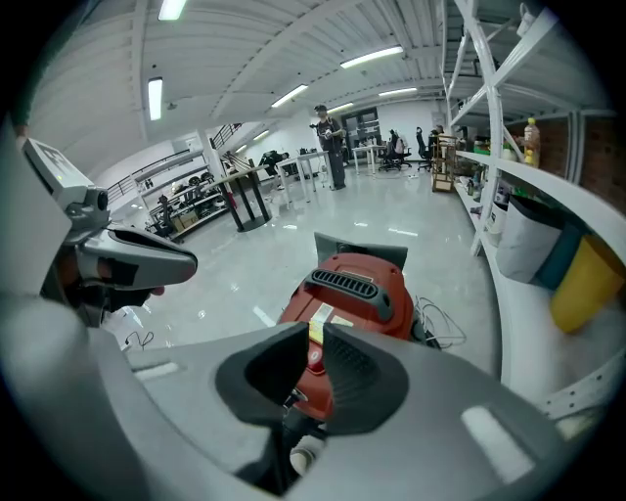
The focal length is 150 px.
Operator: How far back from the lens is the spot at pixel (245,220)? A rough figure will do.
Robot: Approximately 254 centimetres
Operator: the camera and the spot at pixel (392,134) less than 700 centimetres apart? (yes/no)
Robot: Yes
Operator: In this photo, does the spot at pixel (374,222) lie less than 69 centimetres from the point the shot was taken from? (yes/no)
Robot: No
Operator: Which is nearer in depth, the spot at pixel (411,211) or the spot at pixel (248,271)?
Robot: The spot at pixel (248,271)
